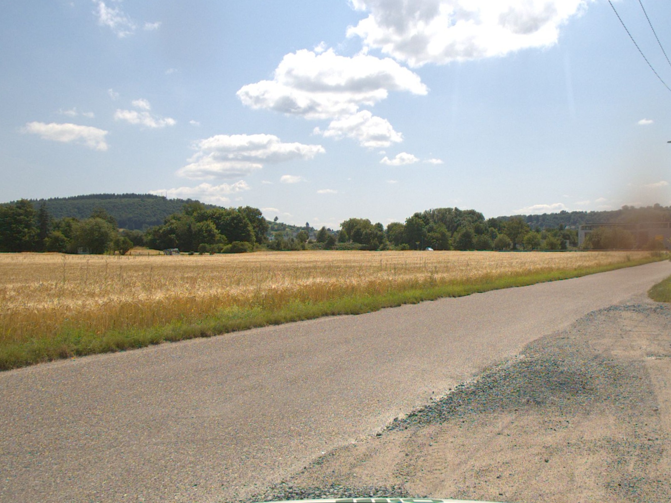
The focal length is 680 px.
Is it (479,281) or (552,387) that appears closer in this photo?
(552,387)

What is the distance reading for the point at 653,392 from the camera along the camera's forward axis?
6.69m

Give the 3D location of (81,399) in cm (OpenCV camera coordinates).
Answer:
(-240, 133, 647)

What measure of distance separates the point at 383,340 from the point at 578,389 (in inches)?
149

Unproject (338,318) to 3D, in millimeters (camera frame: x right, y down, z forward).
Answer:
(58, 1281, 13537)

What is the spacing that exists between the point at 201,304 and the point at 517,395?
767 cm

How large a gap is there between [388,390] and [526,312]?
847 centimetres

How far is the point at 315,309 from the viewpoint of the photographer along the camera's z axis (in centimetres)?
1367

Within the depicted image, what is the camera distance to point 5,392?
6712 mm

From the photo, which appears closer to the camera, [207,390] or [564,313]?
[207,390]

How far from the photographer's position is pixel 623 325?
1236 centimetres

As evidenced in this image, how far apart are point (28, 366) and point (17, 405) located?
77.8 inches

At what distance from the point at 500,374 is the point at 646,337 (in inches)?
169

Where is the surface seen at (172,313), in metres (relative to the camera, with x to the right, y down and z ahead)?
(-2.93, 1.07, 12.29)

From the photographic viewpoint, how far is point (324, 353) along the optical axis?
9137mm

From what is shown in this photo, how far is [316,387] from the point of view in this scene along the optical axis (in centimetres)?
712

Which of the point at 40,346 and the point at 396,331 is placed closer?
the point at 40,346

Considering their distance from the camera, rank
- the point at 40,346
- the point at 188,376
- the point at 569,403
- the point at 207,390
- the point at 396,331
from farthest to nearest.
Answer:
the point at 396,331
the point at 40,346
the point at 188,376
the point at 207,390
the point at 569,403

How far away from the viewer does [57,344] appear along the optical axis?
865cm

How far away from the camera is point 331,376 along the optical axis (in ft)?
24.9

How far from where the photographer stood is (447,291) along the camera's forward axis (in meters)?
19.9

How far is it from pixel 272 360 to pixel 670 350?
5632mm

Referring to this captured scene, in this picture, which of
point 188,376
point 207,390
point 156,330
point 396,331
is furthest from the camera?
point 396,331
